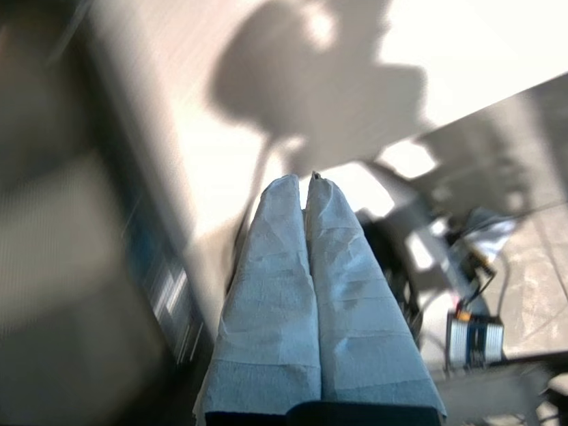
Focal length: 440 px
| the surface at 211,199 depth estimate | 15.0 in |
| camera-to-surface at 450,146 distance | 38.3 in |
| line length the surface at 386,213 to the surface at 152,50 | 24.3 in |
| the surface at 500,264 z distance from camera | 40.2 in |
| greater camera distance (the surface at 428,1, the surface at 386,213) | The surface at 386,213 |
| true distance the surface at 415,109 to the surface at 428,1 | 2.8 in |
